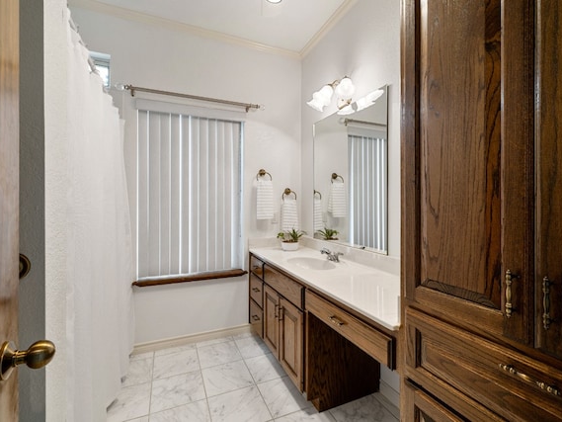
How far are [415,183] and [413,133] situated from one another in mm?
152

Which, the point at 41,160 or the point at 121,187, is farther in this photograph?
the point at 121,187

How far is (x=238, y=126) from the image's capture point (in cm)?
250

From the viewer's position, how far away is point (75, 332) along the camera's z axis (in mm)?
1132

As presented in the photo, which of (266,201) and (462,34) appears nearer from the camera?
(462,34)

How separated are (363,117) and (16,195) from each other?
1.83 meters

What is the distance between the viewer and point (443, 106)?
0.74 meters

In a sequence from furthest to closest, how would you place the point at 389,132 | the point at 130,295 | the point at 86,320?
the point at 130,295
the point at 389,132
the point at 86,320

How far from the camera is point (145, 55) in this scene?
2.22m

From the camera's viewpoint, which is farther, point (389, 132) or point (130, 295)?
point (130, 295)

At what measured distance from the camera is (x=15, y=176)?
536 millimetres

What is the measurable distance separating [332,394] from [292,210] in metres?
1.47

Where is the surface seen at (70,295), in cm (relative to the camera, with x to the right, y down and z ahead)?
(-74, 30, 100)

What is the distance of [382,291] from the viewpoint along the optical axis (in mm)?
1345

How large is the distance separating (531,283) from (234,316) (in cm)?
232

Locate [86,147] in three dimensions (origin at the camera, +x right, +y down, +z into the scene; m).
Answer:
(-0.90, -0.29, 1.30)

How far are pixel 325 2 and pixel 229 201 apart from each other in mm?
1709

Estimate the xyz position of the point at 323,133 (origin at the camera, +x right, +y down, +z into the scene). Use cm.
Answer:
(37, -66, 234)

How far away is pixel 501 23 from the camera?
60cm

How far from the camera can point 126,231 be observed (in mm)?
2037

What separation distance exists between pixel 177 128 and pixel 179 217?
0.74 m

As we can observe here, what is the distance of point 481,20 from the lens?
0.65 metres

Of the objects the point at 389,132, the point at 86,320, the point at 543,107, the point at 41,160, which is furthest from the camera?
the point at 389,132
